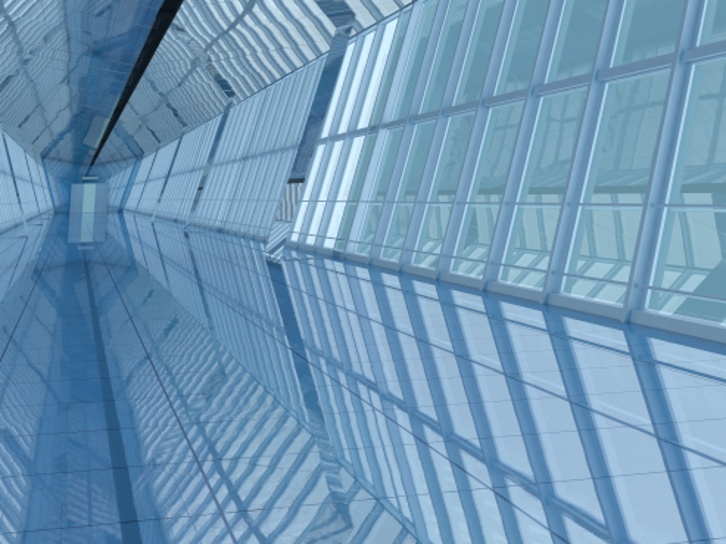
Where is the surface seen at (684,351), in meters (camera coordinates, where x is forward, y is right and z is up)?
(9.12, 2.21, -0.53)

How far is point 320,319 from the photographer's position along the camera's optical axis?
12215mm

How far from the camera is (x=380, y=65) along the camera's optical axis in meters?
23.3

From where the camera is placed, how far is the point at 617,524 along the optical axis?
4711 millimetres

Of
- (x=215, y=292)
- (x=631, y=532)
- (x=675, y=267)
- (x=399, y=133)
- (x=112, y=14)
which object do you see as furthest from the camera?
(x=399, y=133)

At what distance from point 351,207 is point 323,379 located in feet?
103

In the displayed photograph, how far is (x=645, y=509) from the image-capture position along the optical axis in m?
4.89

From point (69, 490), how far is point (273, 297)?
9349mm

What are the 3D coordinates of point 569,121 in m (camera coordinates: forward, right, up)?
(32.47, 5.25, 3.62)

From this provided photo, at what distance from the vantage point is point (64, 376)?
8.91 metres

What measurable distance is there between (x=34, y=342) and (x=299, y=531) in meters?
6.64

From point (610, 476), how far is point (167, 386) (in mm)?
3587

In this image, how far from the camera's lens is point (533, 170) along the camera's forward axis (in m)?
32.1

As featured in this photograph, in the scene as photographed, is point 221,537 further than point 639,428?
No

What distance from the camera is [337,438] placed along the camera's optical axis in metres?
6.44

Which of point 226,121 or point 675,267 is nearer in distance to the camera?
point 675,267

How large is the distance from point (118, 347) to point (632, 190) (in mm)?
24107

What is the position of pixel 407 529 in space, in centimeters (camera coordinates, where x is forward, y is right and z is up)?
(476, 16, -81)

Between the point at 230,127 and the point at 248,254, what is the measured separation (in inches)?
669

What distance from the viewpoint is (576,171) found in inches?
516

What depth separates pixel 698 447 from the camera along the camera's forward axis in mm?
5918

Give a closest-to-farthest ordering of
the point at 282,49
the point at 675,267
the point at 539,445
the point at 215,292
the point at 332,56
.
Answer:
1. the point at 539,445
2. the point at 215,292
3. the point at 332,56
4. the point at 282,49
5. the point at 675,267
